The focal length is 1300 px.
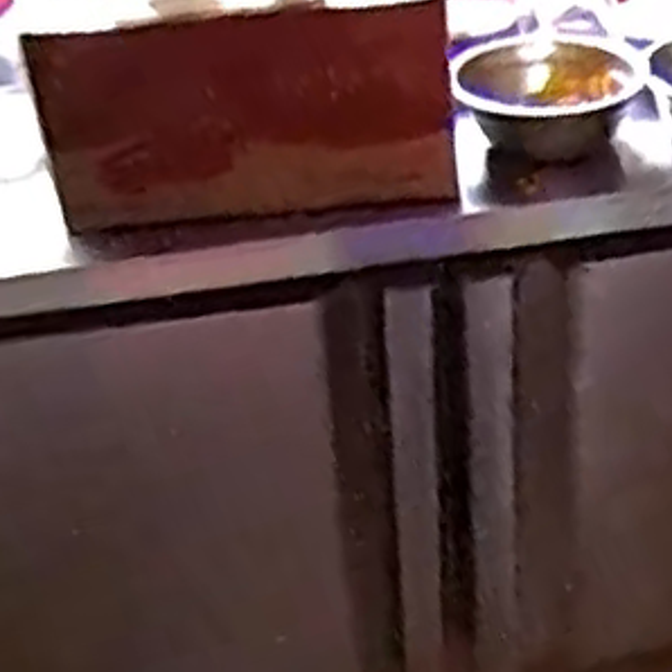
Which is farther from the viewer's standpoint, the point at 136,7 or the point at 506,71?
the point at 506,71

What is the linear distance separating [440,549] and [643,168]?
1.475 feet

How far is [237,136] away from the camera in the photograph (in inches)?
45.81

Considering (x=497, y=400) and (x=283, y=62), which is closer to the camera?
(x=283, y=62)

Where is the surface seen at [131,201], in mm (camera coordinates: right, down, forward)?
(-170, -111, 1130)

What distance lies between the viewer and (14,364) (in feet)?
3.597

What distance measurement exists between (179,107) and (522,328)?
14.67 inches

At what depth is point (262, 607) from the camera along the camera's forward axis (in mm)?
1364

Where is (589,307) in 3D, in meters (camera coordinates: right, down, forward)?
(0.245, -0.028, 1.245)

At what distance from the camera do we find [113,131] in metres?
1.096

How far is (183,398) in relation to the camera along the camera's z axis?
46.72 inches

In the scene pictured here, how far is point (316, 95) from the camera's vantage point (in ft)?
3.741

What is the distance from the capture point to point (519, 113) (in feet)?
4.104

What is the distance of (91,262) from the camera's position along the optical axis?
3.605ft

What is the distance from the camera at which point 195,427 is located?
1216 mm

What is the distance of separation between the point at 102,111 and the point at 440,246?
0.302 m

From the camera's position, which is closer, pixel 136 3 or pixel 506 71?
pixel 136 3

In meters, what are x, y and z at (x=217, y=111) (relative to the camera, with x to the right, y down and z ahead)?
(-0.098, -0.188, 1.139)

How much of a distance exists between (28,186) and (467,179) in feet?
1.298

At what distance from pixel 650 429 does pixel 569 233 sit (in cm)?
26.4

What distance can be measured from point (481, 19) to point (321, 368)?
405mm
